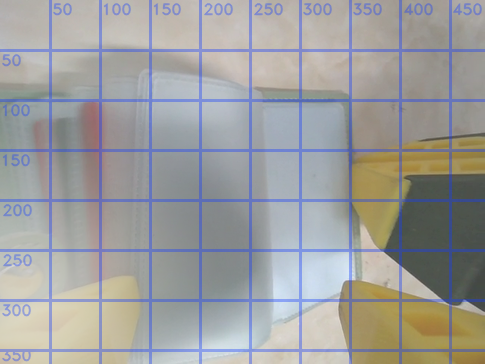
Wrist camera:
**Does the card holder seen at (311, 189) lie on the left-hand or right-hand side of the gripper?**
Right.

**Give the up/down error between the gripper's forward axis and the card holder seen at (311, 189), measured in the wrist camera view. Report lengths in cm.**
Up: 0.9 centimeters.

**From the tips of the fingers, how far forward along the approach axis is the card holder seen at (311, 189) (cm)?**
5.4 centimeters.

